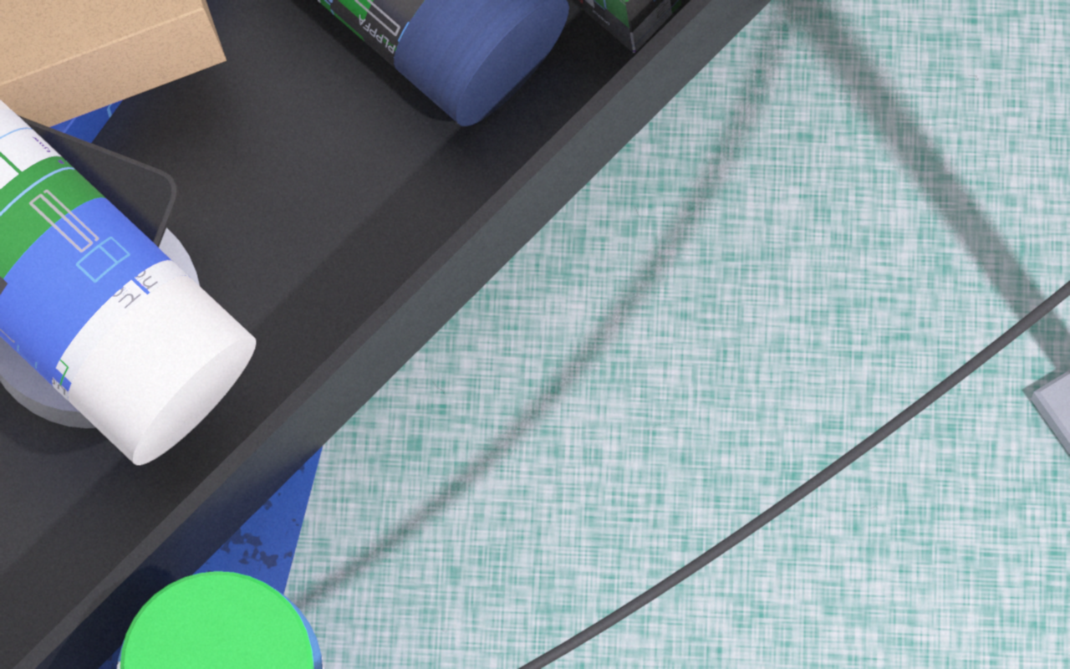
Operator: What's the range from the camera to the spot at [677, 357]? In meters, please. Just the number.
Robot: 1.75
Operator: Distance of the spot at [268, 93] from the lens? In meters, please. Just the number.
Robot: 1.79
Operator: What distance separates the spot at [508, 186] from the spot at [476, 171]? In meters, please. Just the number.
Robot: 0.08
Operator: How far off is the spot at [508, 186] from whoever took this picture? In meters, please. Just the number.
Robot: 1.70
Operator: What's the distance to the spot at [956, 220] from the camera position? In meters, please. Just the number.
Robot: 1.77
